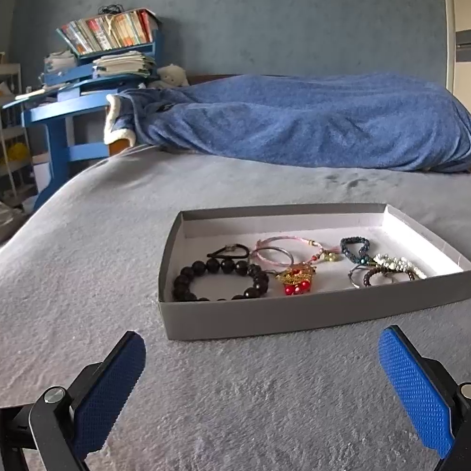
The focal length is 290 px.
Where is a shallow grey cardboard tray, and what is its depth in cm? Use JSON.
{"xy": [277, 313], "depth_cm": 20.3}
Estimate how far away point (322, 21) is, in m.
1.348
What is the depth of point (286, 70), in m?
1.493
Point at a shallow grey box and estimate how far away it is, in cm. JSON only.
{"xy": [198, 231], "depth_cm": 36.2}
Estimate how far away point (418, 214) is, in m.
0.483
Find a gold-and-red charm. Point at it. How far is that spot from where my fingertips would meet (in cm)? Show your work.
Where the fingertips would meet: at (262, 327), depth ≈ 13.1 cm
Gold-and-red charm: at (295, 278), depth ≈ 25.8 cm
Forward = object depth - fingertip depth = 25.8 - 13.1 = 12.7 cm
Right of the fingertips ≈ 2.9 cm
Down from the fingertips ≈ -1.0 cm
Total distance = √(forward² + right² + down²) = √(12.7² + 2.9² + (-1.0)²) = 13.1 cm
